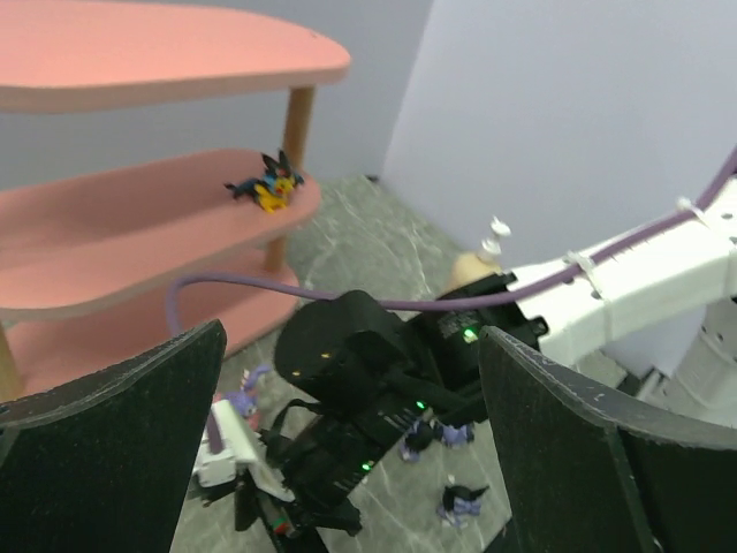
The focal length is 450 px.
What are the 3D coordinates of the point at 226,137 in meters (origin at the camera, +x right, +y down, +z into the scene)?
(-0.249, -0.251, 0.796)

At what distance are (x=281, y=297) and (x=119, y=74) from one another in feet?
1.314

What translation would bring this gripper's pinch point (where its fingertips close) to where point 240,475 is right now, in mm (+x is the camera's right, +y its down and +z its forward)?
(-69, 98, 115)

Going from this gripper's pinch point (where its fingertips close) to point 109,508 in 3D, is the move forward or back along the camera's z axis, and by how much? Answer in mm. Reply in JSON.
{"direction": "back", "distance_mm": 64}

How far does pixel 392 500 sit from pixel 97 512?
464mm

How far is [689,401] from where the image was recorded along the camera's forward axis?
1.402ft

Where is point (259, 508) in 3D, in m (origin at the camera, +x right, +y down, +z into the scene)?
(-0.067, 0.143, 0.280)

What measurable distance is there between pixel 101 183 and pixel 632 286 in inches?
19.49

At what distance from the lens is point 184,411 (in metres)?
0.118

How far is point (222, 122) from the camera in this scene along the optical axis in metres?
0.773

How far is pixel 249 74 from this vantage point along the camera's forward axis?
0.354m

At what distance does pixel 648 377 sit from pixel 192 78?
2.739 ft

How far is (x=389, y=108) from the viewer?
1.001 m

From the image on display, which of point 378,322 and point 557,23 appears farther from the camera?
point 557,23

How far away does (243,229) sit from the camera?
475 millimetres

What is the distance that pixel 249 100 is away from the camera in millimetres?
778

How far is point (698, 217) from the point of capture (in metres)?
0.286

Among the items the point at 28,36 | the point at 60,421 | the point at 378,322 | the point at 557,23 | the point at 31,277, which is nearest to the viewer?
the point at 60,421

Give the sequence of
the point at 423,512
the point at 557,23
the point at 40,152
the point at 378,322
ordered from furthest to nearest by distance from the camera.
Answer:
1. the point at 557,23
2. the point at 40,152
3. the point at 423,512
4. the point at 378,322

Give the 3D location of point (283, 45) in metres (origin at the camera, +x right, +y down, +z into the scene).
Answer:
(-0.082, -0.230, 0.441)

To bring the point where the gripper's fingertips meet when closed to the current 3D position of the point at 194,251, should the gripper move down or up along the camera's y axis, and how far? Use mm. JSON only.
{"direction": "up", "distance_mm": 44}

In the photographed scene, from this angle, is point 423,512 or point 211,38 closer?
point 211,38

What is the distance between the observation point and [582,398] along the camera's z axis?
85 mm

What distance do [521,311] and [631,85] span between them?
0.599 metres

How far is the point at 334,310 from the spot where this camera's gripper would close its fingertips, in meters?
0.123

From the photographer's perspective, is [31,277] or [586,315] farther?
[31,277]

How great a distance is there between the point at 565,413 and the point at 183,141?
79.0 centimetres
